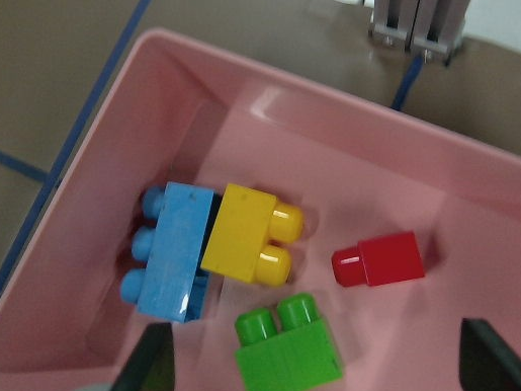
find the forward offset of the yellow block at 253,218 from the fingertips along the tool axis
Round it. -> 7 inches
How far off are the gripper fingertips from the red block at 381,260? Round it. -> 7 inches
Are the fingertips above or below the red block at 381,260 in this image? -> below
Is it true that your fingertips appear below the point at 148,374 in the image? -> no
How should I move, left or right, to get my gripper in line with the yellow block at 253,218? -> left
